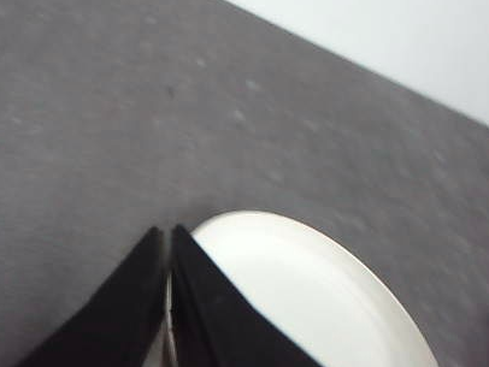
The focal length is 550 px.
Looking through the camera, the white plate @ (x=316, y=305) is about 15.7 inches away.
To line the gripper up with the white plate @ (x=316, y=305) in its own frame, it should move 4.2 inches right and 7.9 inches down.
